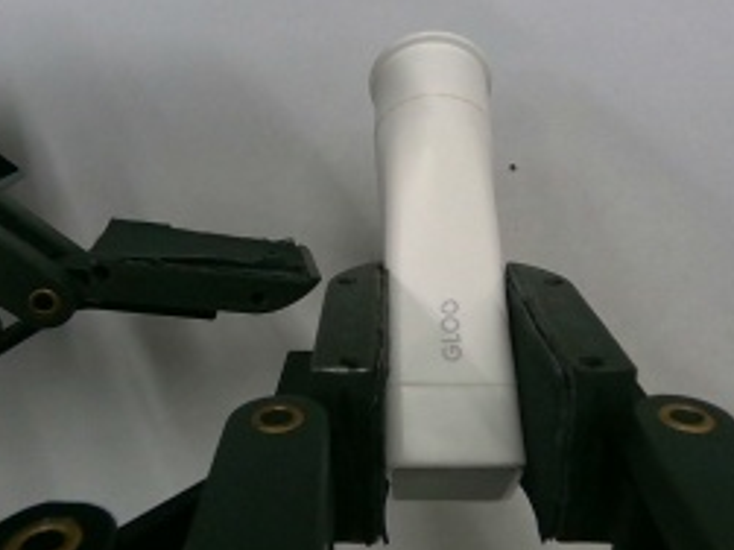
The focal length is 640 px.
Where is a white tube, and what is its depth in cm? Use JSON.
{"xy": [440, 258], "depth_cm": 8.6}
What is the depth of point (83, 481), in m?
0.14
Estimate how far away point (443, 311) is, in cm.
8.2
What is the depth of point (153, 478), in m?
0.14
